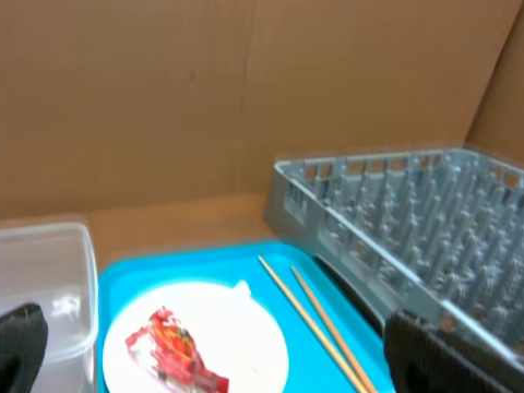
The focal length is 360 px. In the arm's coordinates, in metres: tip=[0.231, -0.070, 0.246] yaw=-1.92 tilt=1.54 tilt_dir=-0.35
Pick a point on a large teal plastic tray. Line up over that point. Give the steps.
Large teal plastic tray: at (227, 265)
Going straight down, the gripper lands: below the picture
Offset right in the picture: about 0.038 m
Offset up in the picture: about 0.340 m
Picture right, in the arm's axes = (cos(yaw), sin(yaw)) = (cos(-1.92), sin(-1.92)) = (-0.342, -0.940)
Picture up, in the arm's axes = (-sin(yaw), cos(yaw)) = (0.940, -0.342)
Move = offset right * picture right + offset up * picture up = 0.038 * (-0.342, -0.940) + 0.340 * (0.940, -0.342) = (0.307, -0.152) m
Target = tip + move = (0.231, -0.070) + (0.307, -0.152) = (0.538, -0.222) m
Distance to move = sqrt(0.307^2 + (-0.152)^2) = 0.343 m
Lined up before the move (within 0.02 m)? 0.343 >= 0.02, so no
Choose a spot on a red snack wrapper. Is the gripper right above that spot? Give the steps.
Red snack wrapper: at (162, 347)
Going straight down, the gripper lands: below the picture
Offset right in the picture: about -0.034 m
Offset up in the picture: about 0.179 m
Picture right, in the arm's axes = (cos(yaw), sin(yaw)) = (cos(-1.92), sin(-1.92)) = (-0.342, -0.940)
Picture up, in the arm's axes = (-sin(yaw), cos(yaw)) = (0.940, -0.342)
Move = offset right * picture right + offset up * picture up = -0.034 * (-0.342, -0.940) + 0.179 * (0.940, -0.342) = (0.180, -0.029) m
Target = tip + move = (0.231, -0.070) + (0.180, -0.029) = (0.411, -0.099) m
Distance to move = sqrt(0.180^2 + (-0.029)^2) = 0.182 m
Lined up (within 0.02 m)? 0.182 >= 0.02, so no
